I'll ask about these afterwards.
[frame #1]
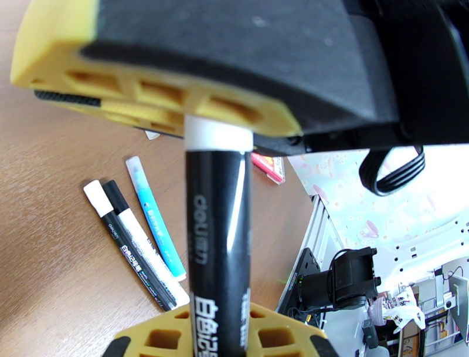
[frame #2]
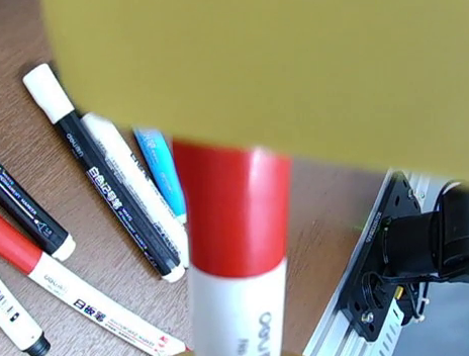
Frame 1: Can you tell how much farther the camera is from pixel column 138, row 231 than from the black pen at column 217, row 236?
6.5 inches

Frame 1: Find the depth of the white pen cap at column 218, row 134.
1.8 inches

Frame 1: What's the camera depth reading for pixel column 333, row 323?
17.5 inches

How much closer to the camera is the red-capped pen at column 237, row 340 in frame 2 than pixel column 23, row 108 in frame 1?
3.9 inches

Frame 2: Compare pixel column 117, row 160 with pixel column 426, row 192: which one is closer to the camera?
Pixel column 117, row 160

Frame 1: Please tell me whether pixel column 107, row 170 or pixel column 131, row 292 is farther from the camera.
Pixel column 107, row 170

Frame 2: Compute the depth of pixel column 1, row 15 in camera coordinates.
8.1 inches

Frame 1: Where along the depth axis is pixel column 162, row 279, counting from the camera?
8.4 inches

